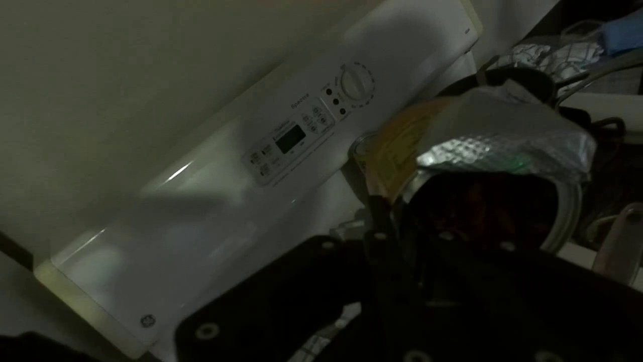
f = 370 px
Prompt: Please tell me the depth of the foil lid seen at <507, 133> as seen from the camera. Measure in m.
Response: 0.147

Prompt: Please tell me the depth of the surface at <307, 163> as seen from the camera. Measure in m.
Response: 0.538

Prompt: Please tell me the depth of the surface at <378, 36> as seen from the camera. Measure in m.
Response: 0.581

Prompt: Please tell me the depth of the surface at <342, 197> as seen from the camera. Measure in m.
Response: 0.645

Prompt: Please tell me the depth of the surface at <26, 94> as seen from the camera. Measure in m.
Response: 0.508

